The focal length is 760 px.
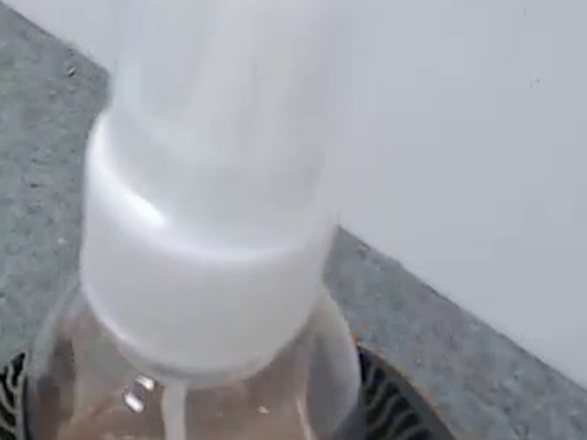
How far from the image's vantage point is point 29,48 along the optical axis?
511mm

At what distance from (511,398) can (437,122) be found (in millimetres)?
149

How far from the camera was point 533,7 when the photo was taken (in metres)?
0.370

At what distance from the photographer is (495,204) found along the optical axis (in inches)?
16.63

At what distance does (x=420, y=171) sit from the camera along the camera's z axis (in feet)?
1.433

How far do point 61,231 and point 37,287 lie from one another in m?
0.042

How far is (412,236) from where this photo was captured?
45.7 cm

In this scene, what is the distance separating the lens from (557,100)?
38.2cm

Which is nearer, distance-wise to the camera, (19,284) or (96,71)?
(19,284)

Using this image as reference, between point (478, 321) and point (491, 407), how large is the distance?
6.4 centimetres

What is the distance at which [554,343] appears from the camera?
438 millimetres

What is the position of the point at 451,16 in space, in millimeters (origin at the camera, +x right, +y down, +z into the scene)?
(79, -103, 391)

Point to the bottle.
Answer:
(221,231)

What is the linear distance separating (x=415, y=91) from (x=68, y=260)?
205mm

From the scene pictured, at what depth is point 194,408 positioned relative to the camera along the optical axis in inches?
3.83

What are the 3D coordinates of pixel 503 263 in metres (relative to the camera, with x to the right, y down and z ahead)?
(0.114, 0.024, 0.434)
